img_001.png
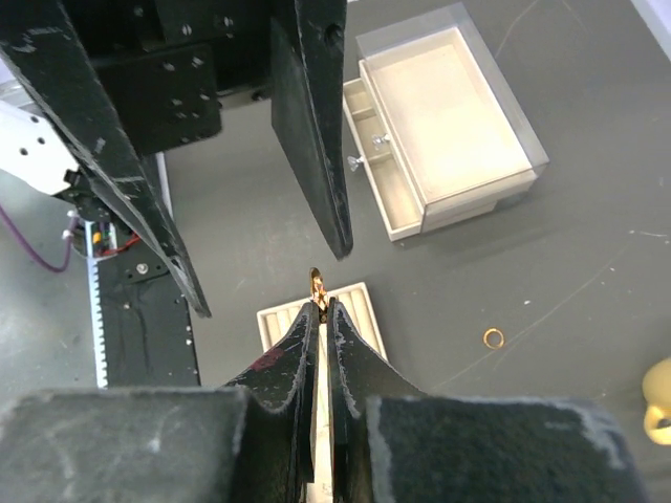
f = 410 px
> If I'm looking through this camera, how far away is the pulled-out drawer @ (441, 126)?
About 50.6cm from the camera.
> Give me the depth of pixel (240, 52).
Roughly 15.7cm from the viewpoint.
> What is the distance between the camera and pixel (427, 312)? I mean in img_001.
Estimated at 49.0cm.
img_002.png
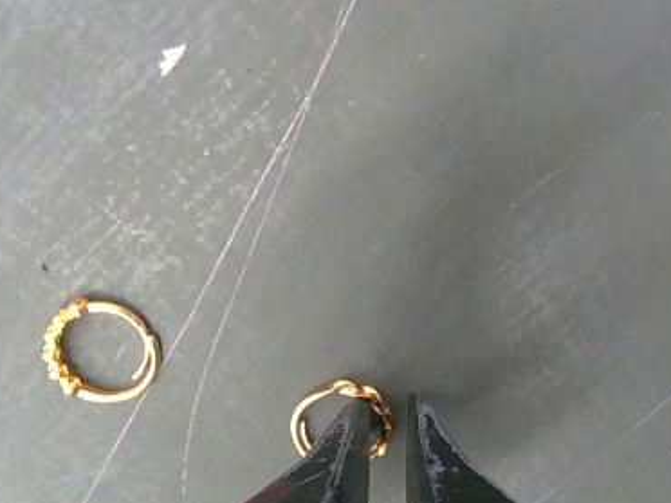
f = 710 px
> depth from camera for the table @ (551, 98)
Estimated at 13.0cm.
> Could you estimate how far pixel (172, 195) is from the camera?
It's roughly 14.0cm from the lens.
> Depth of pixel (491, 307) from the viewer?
Looks like 14.2cm.
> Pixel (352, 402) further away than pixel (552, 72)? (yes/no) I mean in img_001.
No
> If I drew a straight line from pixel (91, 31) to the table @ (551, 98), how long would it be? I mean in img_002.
They're about 8.3cm apart.
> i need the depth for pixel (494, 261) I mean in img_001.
It's roughly 49.6cm from the lens.
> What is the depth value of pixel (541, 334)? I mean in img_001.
That's 46.6cm.
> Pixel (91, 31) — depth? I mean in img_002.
About 13.3cm from the camera.
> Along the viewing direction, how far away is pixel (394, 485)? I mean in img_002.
15.4cm from the camera.
